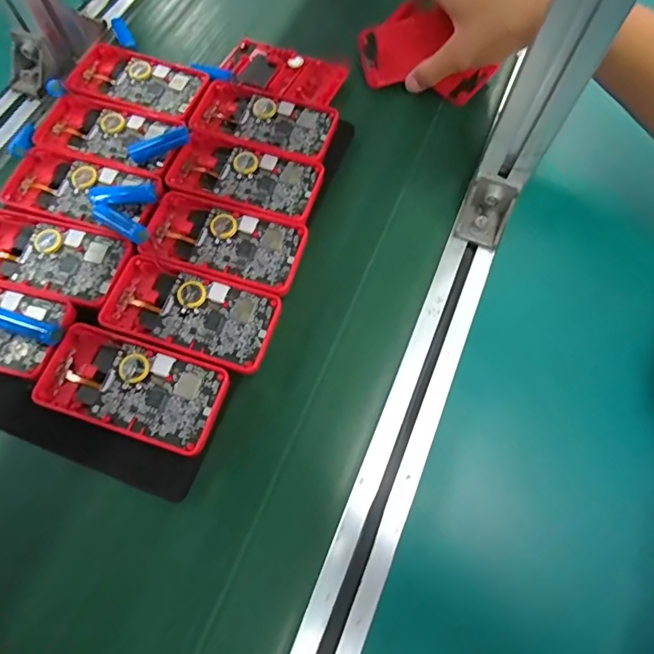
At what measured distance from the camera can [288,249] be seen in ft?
1.191

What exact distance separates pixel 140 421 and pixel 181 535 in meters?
0.090

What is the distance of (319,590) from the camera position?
292 millimetres

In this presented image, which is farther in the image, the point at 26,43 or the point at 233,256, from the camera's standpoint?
the point at 26,43

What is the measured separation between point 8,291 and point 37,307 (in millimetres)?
27

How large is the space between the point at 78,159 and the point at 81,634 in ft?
1.171

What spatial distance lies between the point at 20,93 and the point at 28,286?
23.0 centimetres

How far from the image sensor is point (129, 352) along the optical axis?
32.9 centimetres

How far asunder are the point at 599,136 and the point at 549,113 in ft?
0.383

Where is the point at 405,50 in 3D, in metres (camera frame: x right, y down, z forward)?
(0.075, -0.264, 0.441)

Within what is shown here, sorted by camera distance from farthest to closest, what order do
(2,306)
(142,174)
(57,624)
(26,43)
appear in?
(26,43), (142,174), (2,306), (57,624)

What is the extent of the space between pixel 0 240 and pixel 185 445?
231 mm

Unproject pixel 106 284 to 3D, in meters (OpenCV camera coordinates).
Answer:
(-0.168, -0.032, 0.352)

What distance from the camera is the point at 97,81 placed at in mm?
436

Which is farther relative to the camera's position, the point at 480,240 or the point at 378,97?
the point at 378,97

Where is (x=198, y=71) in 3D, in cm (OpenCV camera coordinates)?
(-12.1, -24.1, 43.6)

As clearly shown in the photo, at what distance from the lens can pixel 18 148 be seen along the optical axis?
1.284 ft

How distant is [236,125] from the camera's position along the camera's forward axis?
1.341 feet

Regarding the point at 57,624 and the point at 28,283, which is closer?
the point at 57,624

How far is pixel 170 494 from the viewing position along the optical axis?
30.9cm

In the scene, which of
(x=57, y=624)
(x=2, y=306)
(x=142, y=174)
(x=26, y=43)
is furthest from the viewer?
(x=26, y=43)

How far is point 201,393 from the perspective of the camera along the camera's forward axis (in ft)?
1.053

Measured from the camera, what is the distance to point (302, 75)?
45.3 cm
